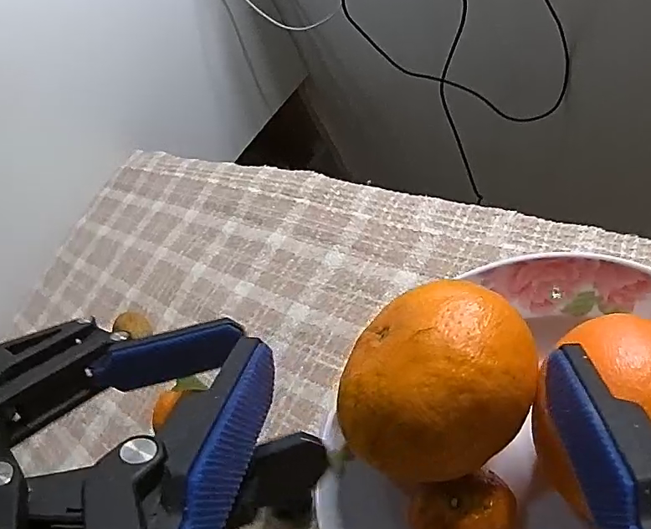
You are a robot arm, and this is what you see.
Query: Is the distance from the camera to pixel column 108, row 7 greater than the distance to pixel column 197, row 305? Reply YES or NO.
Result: YES
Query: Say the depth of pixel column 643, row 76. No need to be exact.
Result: 16 inches
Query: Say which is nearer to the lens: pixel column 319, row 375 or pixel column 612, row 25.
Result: Pixel column 319, row 375
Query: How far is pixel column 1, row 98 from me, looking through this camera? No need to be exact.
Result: 16 inches
